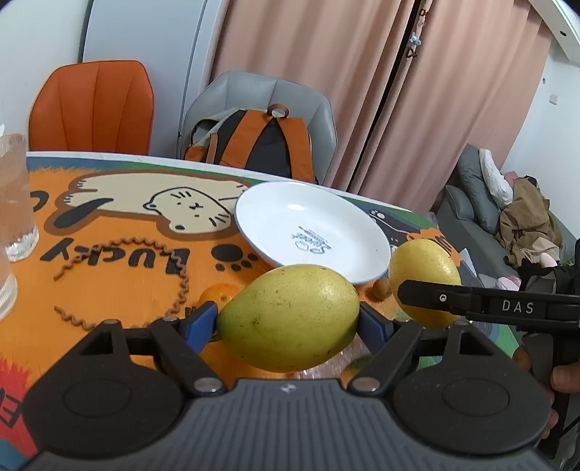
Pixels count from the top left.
* **farther from viewpoint the small brown fruit near (381, 288) vs the backpack near (261, 141):** backpack
* **the orange chair near (92, 105) camera depth (centimeters):** 67.8
* **the empty white plate near (311, 225) → the yellow-green pear near (290, 319) length (centimeters):** 28.1
* **foreground pick, the yellow-green pear near (290, 319) vs the spot at (103, 235):** yellow-green pear near (290, 319)
* **the empty white plate near (311, 225) depth (centimeters):** 38.9
* **the spot at (502, 184) depth value (centimeters):** 154.7
* **spatial distance the orange chair near (92, 105) to the backpack near (261, 141) (centimeters):** 65.4
